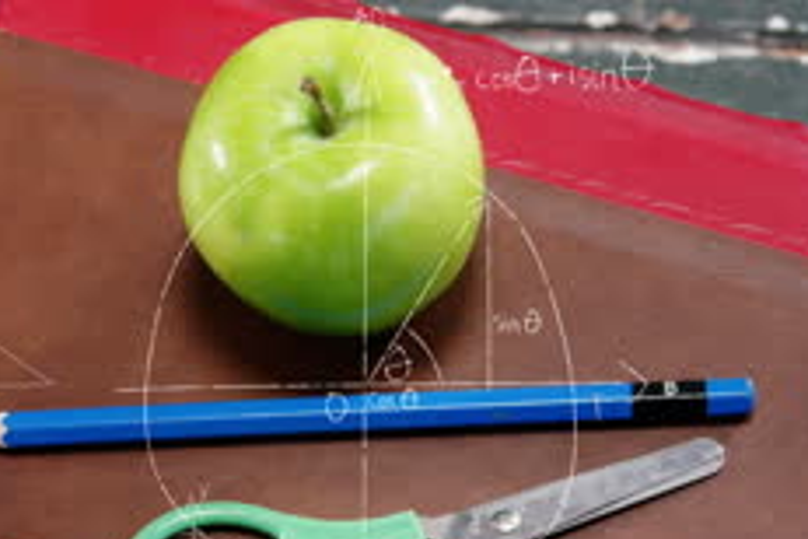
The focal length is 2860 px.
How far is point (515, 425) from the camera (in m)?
0.622
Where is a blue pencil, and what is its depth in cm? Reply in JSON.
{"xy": [372, 414], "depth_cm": 62.0}
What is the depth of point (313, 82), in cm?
60.1
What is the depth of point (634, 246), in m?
0.645
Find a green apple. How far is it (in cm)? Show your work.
Position in the image: (334, 176)
Edge pixels: (288, 22), (379, 330)
Size in the image = √((379 - 288)² + (330 - 22)²) = 321 px
Real size ≈ 6.7 cm
Distance from the camera = focal length · real size / size in the image = 2860 · 6.7 / 321 = 59.7 cm
